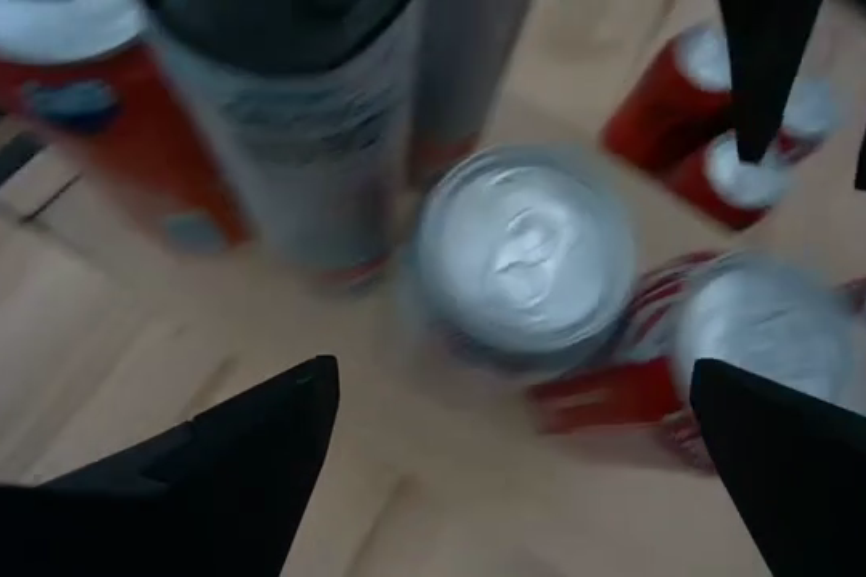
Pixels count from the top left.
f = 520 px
Along the approach direction, how far is the orange can at (61, 63) past the fingertips? Answer: It's 1.4 inches.
Checking: how far is the silver-topped can at (522, 255) from my camera right now? Answer: The camera is 5.1 inches from the silver-topped can at (522, 255).
For alignment with the orange can at (61, 63), would you move the gripper left or right? Answer: Left, I think.
In this wrist-cam shot, should you move up or down to point straight at the silver-topped can at (522, 255)? Answer: I'd say up.
